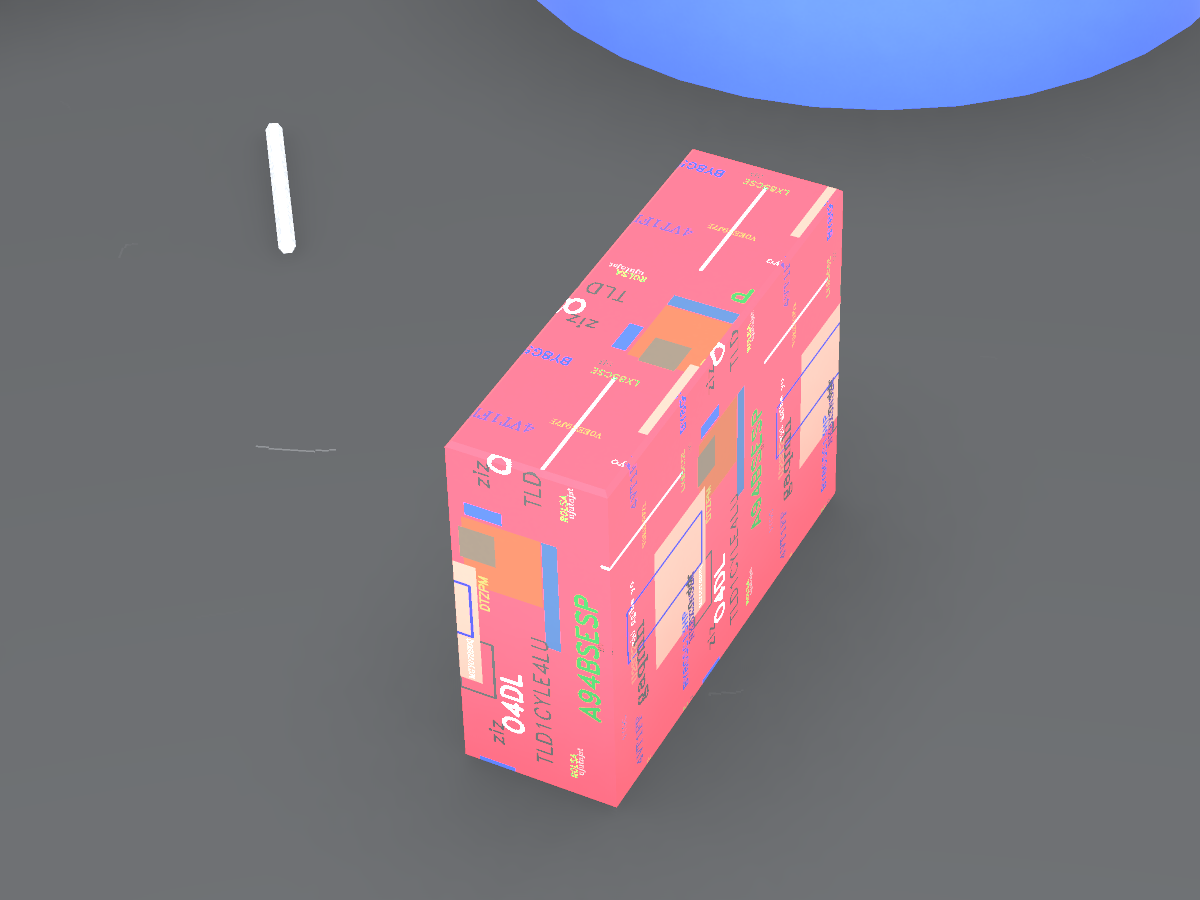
What's the z-distance of the box at (646, 474) from the camera, in m? A rough figure will do.
=> 0.52 metres
depth from camera for pixel (581, 566)
I need it in m. A rough figure will do.
=> 0.52 metres
Camera-to-pixel (523, 519) range, in m? A rough figure will do.
=> 0.52 metres
What depth does the camera see pixel (837, 518) at, in m? A rough figure will do.
=> 0.60 metres
distance camera pixel (771, 569)
I need it in m. A rough figure will do.
=> 0.59 metres
Depth to pixel (697, 658), please. I need it in m. A rough figure will do.
=> 0.56 metres
Range to pixel (516, 351), in m? A rough figure will do.
=> 0.64 metres
Could you estimate how far pixel (403, 328) is from the camera, in m? A rough figure will do.
=> 0.64 metres
